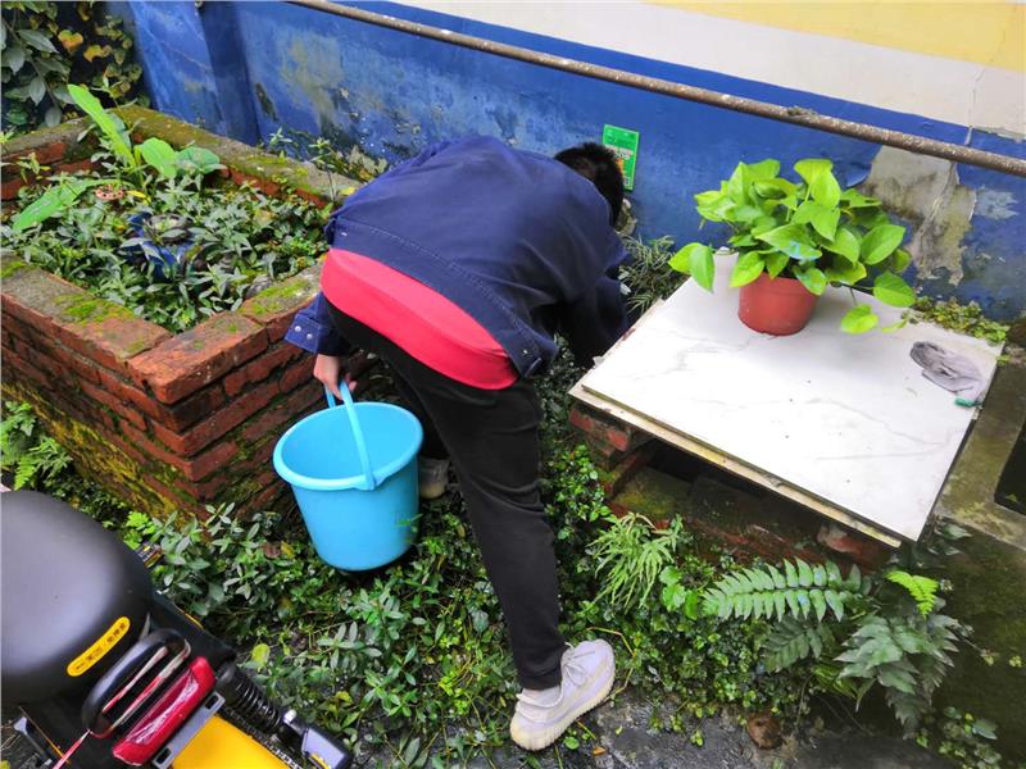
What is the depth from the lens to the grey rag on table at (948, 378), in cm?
217.8
